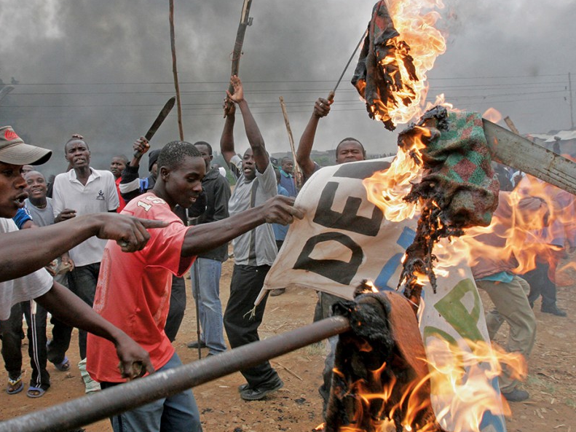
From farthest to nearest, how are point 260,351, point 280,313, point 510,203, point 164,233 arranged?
point 280,313, point 510,203, point 164,233, point 260,351

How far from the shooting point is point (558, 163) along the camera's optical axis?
2491mm

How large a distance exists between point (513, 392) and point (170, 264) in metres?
4.21

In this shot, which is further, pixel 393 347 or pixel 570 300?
pixel 570 300

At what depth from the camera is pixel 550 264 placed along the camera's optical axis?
26.9ft

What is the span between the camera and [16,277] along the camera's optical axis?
1557 millimetres

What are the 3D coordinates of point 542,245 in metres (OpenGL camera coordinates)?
(4.09, -0.46, -7.50)

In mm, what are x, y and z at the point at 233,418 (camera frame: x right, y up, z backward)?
(-531, -1955, -4395)

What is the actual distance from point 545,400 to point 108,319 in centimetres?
459

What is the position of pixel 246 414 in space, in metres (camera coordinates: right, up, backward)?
(-0.41, -1.95, -4.48)

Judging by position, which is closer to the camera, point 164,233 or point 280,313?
point 164,233

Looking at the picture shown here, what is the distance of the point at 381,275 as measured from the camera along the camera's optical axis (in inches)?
132

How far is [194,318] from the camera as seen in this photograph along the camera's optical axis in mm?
7515

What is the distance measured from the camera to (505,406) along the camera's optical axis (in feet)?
14.7

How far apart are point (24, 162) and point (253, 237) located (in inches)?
115

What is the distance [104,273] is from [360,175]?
1884 mm

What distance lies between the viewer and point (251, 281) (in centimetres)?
475

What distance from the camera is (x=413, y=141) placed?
6.61 feet

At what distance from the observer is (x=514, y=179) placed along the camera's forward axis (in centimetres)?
759

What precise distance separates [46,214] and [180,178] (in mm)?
3175

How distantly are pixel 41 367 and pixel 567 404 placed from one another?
5.58 metres

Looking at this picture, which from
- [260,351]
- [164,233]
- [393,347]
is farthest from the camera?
[164,233]

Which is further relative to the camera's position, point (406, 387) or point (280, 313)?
point (280, 313)
